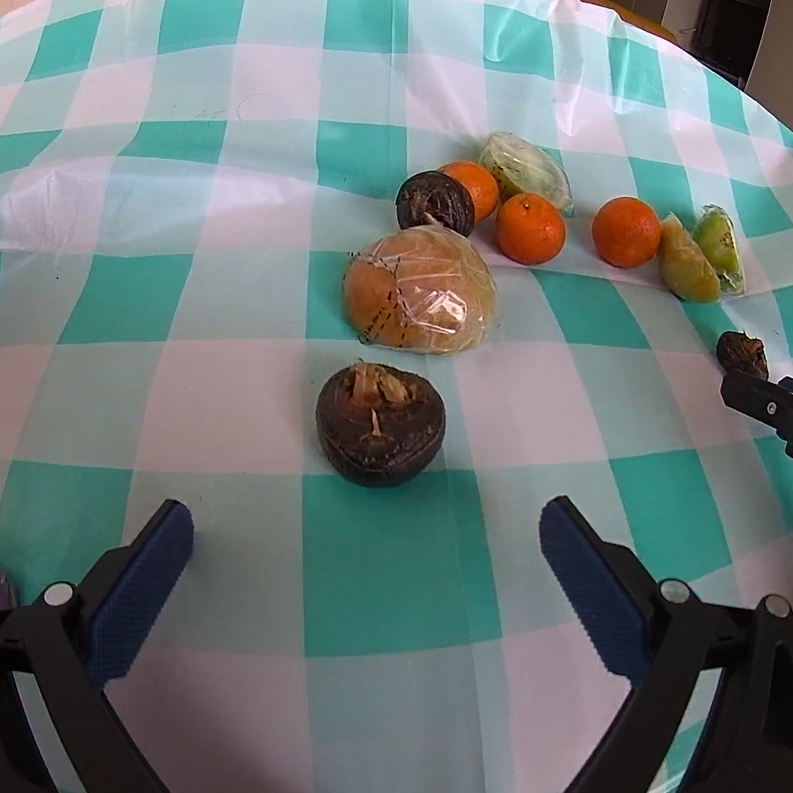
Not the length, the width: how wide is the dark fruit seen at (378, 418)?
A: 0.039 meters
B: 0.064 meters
A
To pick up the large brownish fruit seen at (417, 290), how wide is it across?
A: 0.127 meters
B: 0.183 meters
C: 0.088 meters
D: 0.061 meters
D
